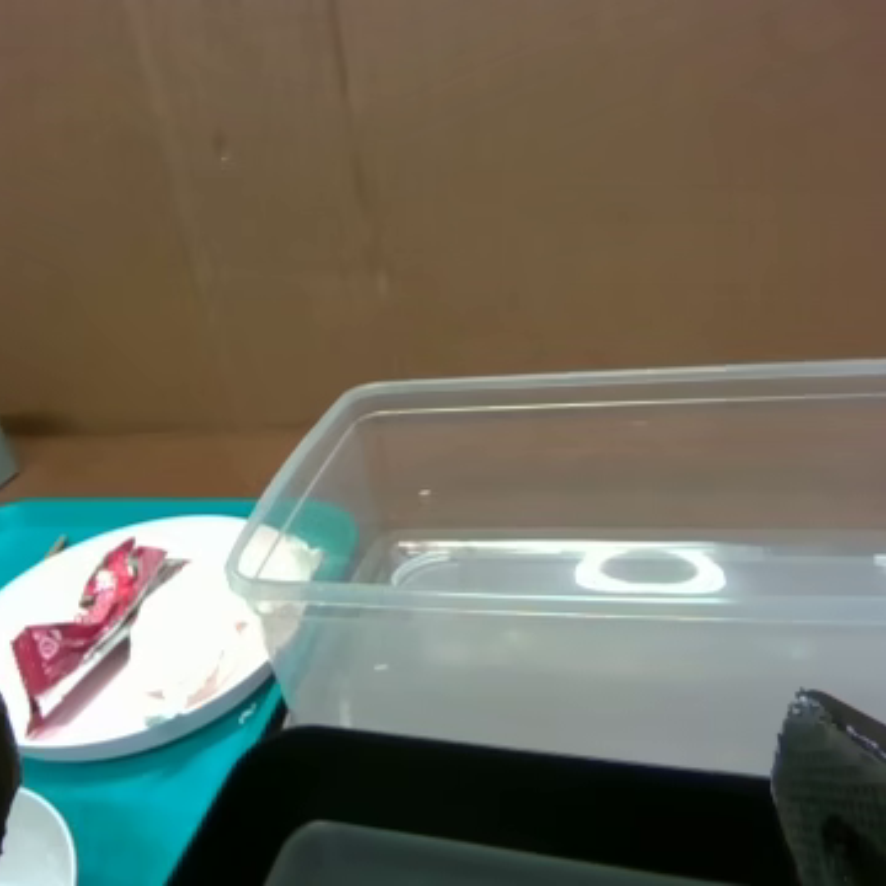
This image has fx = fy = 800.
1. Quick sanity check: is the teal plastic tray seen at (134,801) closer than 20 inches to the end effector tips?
yes
